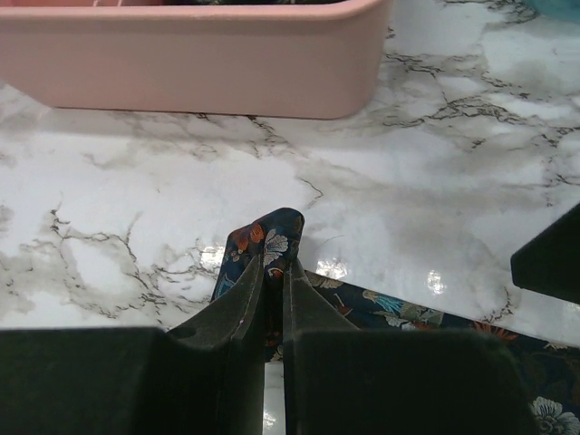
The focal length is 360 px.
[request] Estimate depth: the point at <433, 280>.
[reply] 167 mm.
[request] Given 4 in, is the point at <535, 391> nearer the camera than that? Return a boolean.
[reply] False
